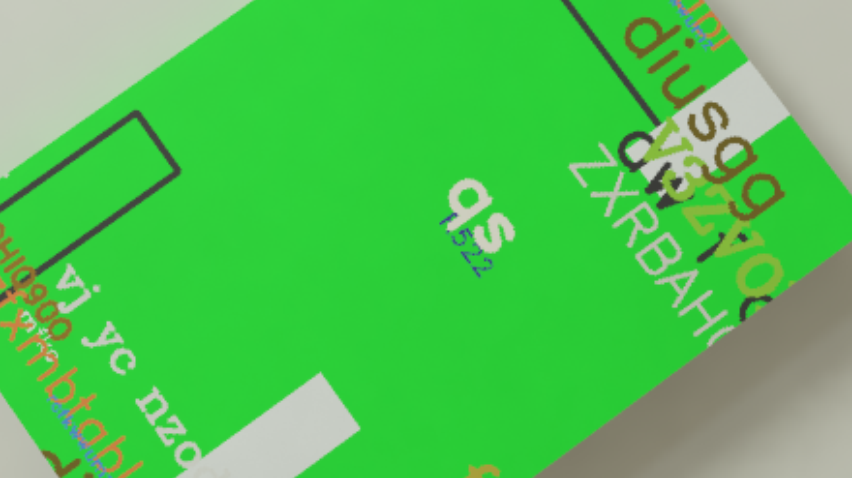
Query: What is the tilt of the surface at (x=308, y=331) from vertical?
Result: 90°
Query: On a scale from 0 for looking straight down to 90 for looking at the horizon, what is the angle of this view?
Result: 4°
